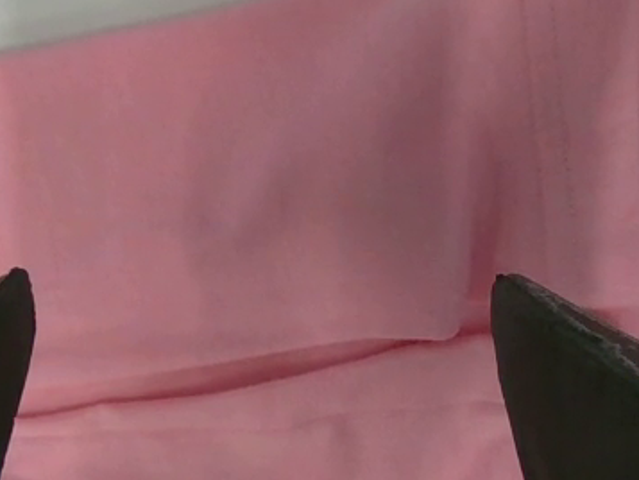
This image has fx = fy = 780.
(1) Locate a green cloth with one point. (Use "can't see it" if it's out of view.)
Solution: can't see it
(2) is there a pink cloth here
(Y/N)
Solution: Y
